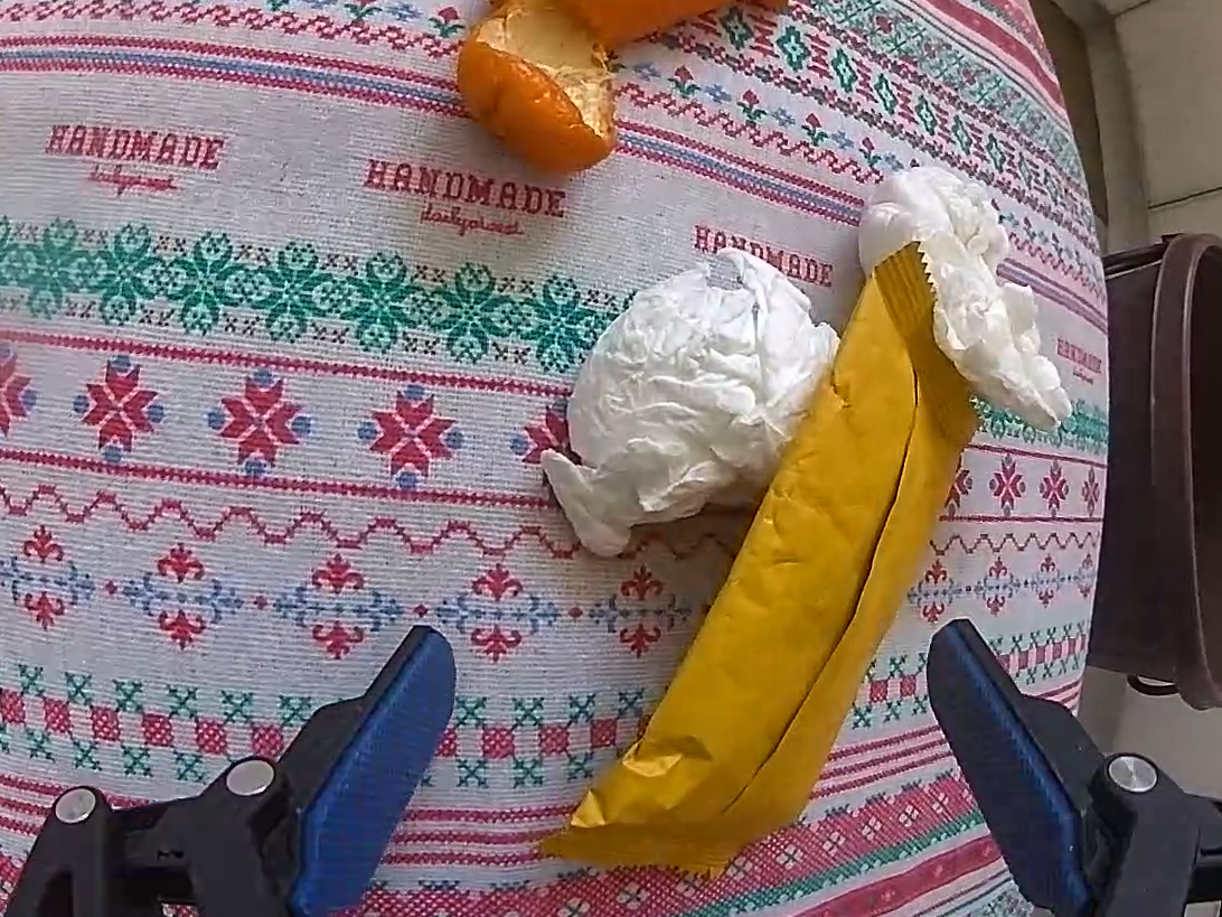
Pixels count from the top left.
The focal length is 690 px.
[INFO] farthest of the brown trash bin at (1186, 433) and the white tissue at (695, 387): brown trash bin
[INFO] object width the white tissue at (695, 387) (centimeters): 4
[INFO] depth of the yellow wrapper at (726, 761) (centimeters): 11
